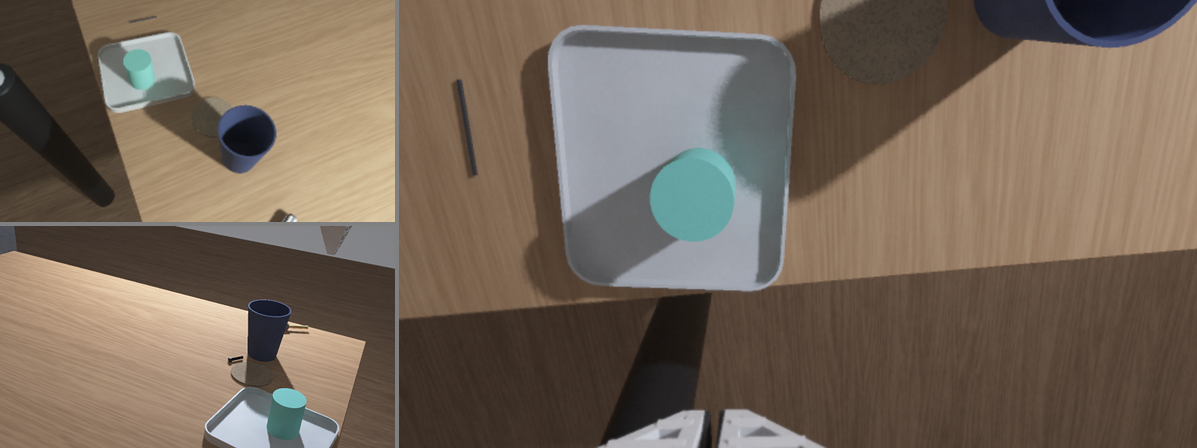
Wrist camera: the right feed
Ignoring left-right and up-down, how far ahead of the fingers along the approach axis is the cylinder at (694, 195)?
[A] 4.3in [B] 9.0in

[B] 9.0in

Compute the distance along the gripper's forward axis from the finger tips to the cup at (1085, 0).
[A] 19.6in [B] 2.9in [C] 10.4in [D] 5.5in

[C] 10.4in

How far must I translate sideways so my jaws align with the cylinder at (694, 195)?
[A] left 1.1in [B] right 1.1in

[A] left 1.1in

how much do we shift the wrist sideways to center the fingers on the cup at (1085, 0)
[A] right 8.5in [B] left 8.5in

[A] right 8.5in

